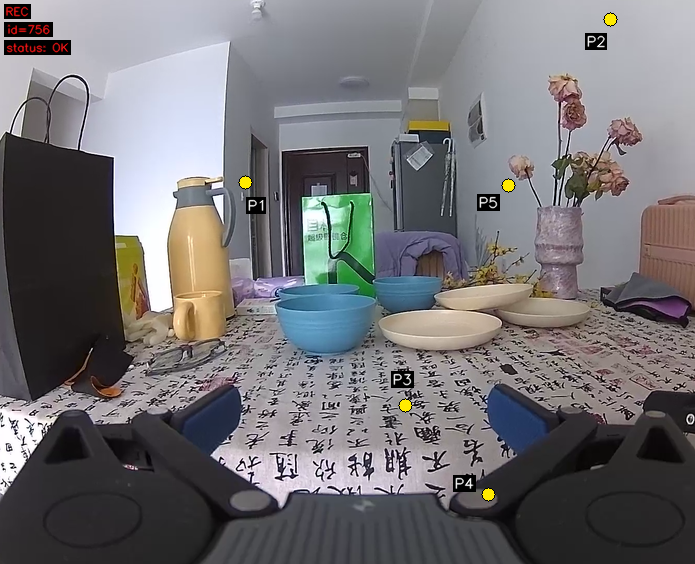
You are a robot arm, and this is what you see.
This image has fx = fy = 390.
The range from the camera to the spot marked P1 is 368.7cm.
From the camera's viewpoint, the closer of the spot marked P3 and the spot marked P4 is the spot marked P4.
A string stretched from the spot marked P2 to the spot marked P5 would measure 133.2cm.
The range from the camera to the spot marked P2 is 87.4cm.
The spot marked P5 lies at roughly 216.0cm from the camera.
